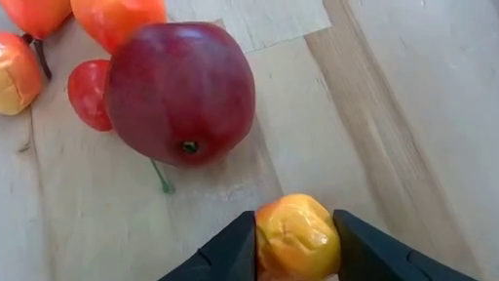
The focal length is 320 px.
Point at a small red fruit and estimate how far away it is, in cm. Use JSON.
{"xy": [88, 77], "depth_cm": 10.9}
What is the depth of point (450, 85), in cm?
12.8
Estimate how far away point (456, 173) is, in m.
0.121
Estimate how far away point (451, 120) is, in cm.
12.5
